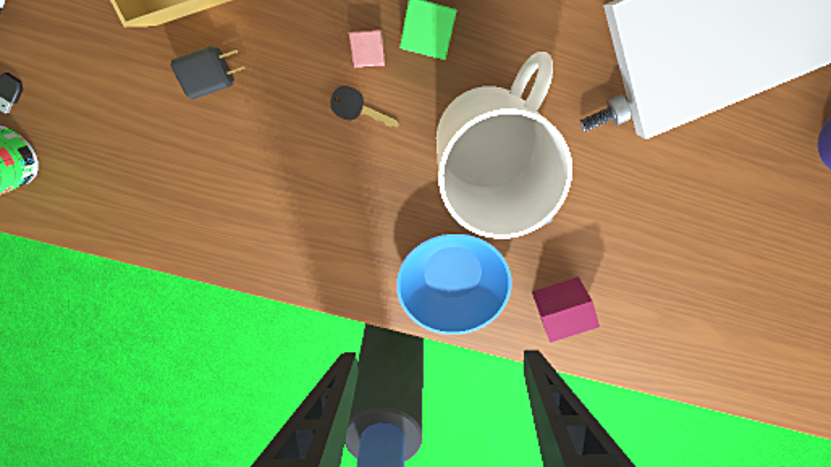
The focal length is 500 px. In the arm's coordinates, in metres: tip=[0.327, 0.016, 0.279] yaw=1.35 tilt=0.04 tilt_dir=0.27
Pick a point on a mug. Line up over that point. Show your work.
Mug: at (503, 157)
Where the gripper would land: (431, 122)
Error right in the image ≈ 0.064 m
Error up in the image ≈ -0.031 m
Image right, in the arm's axes = (cos(yaw), sin(yaw)) = (cos(1.35), sin(1.35)) = (0.219, 0.976)
Image up, in the arm's axes = (-sin(yaw), cos(yaw)) = (-0.976, 0.219)
Move = error right × image right + error up × image up = 0.064 × (0.219, 0.976) + (-0.031) × (-0.976, 0.219) = (0.044, 0.056) m
Goal = tip + move = (0.327, 0.016) + (0.044, 0.056) = (0.371, 0.072) m
Distance to move = √(0.044² + 0.056²) = 0.071 m
Lined up before the move (within 0.02 m)? 0.071 ≥ 0.02, so no
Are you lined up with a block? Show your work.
Block: at (367, 47)
Where the gripper would land: (431, 122)
Error right in the image ≈ -0.049 m
Error up in the image ≈ 0.061 m
Image right, in the arm's axes = (cos(yaw), sin(yaw)) = (cos(1.35), sin(1.35)) = (0.219, 0.976)
Image up, in the arm's axes = (-sin(yaw), cos(yaw)) = (-0.976, 0.219)
Move = error right × image right + error up × image up = -0.049 × (0.219, 0.976) + 0.061 × (-0.976, 0.219) = (-0.070, -0.034) m
Goal = tip + move = (0.327, 0.016) + (-0.070, -0.034) = (0.257, -0.018) m
Distance to move = √((-0.070)² + (-0.034)²) = 0.078 m
Lined up (within 0.02 m)? 0.078 ≥ 0.02, so no
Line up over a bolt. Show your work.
Bolt: at (611, 112)
Where the gripper would land: (431, 122)
Error right in the image ≈ 0.151 m
Error up in the image ≈ 0.009 m
Image right, in the arm's axes = (cos(yaw), sin(yaw)) = (cos(1.35), sin(1.35)) = (0.219, 0.976)
Image up, in the arm's axes = (-sin(yaw), cos(yaw)) = (-0.976, 0.219)
Move = error right × image right + error up × image up = 0.151 × (0.219, 0.976) + 0.009 × (-0.976, 0.219) = (0.024, 0.149) m
Goal = tip + move = (0.327, 0.016) + (0.024, 0.149) = (0.351, 0.165) m
Distance to move = √(0.024² + 0.149²) = 0.151 m
Lined up before the move (within 0.02 m)? 0.151 ≥ 0.02, so no
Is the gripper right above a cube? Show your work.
Cube: at (427, 28)
Where the gripper would land: (431, 122)
Error right in the image ≈ -0.001 m
Error up in the image ≈ 0.075 m
Image right, in the arm's axes = (cos(yaw), sin(yaw)) = (cos(1.35), sin(1.35)) = (0.219, 0.976)
Image up, in the arm's axes = (-sin(yaw), cos(yaw)) = (-0.976, 0.219)
Move = error right × image right + error up × image up = -0.001 × (0.219, 0.976) + 0.075 × (-0.976, 0.219) = (-0.073, 0.015) m
Goal = tip + move = (0.327, 0.016) + (-0.073, 0.015) = (0.254, 0.031) m
Distance to move = √((-0.073)² + 0.015²) = 0.075 m
Lined up (within 0.02 m)? 0.075 ≥ 0.02, so no
